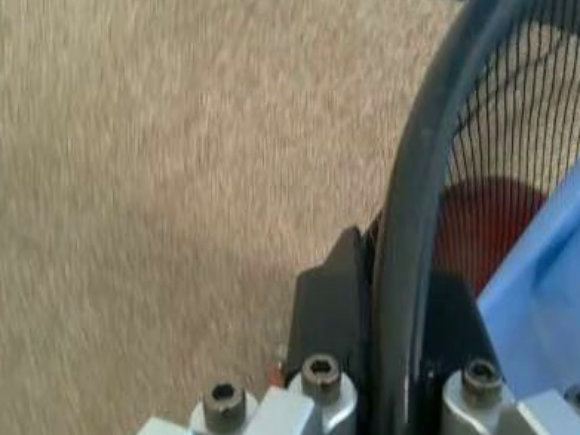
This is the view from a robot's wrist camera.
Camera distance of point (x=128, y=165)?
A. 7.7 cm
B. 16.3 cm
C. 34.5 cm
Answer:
C.
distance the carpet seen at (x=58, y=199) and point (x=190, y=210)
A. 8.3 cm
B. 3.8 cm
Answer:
A.
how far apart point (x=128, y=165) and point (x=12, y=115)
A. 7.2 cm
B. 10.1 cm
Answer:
A.
